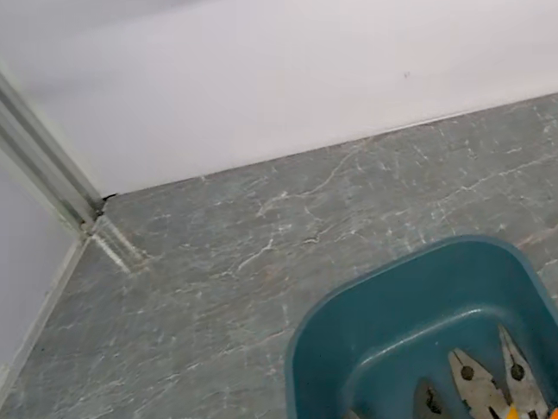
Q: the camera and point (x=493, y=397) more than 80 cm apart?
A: no
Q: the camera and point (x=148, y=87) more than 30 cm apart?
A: yes
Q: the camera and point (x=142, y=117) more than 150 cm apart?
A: no
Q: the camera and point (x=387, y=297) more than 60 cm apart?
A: no
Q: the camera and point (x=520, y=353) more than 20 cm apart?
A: yes
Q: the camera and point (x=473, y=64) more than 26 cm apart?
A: yes
